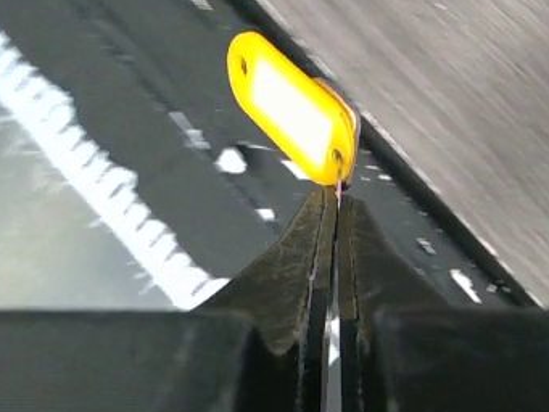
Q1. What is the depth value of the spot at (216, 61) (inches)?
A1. The depth of the spot at (216, 61) is 11.9 in.

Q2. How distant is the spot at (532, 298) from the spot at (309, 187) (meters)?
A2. The distance of the spot at (309, 187) from the spot at (532, 298) is about 0.112 m.

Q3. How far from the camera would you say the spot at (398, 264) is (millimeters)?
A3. Measured from the camera, the spot at (398, 264) is 101 mm away.

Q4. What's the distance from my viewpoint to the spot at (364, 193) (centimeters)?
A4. Relative to the camera, the spot at (364, 193) sits at a depth of 29.0 cm.

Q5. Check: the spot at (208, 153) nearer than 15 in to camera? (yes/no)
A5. Yes

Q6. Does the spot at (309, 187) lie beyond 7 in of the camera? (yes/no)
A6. Yes

